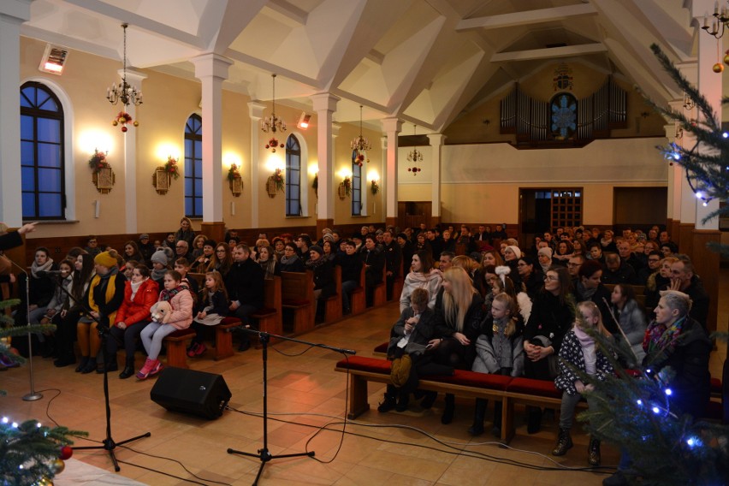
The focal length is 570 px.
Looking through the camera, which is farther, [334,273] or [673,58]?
[673,58]

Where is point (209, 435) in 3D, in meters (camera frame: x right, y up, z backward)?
(-1.28, -1.59, -4.75)

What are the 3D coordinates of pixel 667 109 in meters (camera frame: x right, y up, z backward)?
(0.97, 0.43, -1.84)

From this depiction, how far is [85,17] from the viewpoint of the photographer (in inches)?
431

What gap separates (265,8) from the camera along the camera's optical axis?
1202 cm

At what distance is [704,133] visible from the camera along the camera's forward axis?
1707 mm

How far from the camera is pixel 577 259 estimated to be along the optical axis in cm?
683

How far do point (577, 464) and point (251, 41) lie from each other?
11.5 meters

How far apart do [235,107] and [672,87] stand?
10.7 m

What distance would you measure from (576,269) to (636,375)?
12.1 feet

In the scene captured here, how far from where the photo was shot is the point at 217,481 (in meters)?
3.93

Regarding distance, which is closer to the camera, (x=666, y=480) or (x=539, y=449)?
(x=666, y=480)

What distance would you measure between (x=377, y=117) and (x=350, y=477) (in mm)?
14466

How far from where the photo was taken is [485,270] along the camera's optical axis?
6.80 meters

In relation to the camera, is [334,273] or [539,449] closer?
[539,449]

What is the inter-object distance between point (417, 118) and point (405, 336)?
16.4m

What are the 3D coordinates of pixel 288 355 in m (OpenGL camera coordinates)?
(-0.95, -1.42, -7.24)

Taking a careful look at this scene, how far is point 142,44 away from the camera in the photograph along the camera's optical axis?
1128 centimetres

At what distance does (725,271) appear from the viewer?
677 inches

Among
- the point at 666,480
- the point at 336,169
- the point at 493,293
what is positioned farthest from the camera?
the point at 336,169

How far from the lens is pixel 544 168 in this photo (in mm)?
21203

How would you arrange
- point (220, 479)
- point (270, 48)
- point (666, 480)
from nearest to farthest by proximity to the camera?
point (666, 480) → point (220, 479) → point (270, 48)

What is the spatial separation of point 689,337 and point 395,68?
45.6 ft
